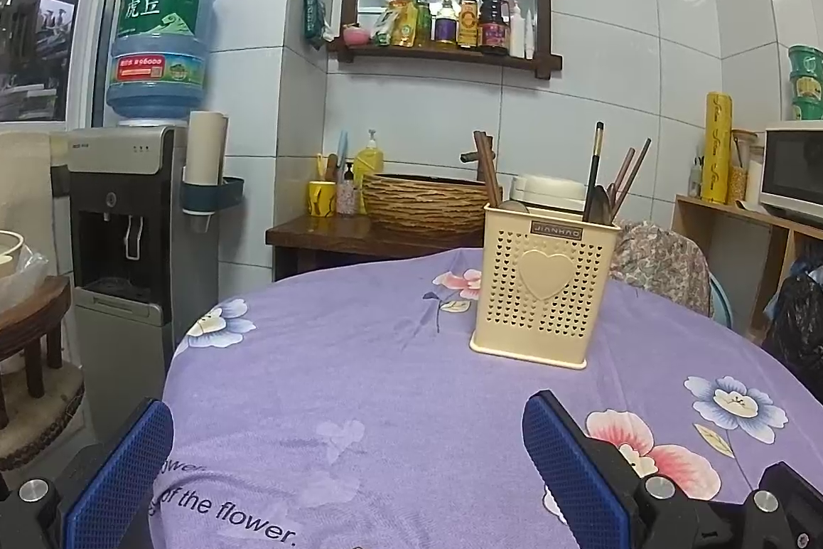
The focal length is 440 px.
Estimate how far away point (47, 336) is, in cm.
50.7
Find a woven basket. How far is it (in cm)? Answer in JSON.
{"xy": [400, 202], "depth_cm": 103.9}
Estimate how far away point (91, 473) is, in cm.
6.9
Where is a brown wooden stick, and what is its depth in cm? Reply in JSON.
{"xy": [625, 192], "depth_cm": 39.7}
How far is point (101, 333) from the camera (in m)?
1.01
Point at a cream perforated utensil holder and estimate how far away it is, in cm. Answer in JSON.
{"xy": [546, 266], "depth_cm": 40.3}
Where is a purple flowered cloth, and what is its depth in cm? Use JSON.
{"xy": [360, 538], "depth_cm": 21.0}
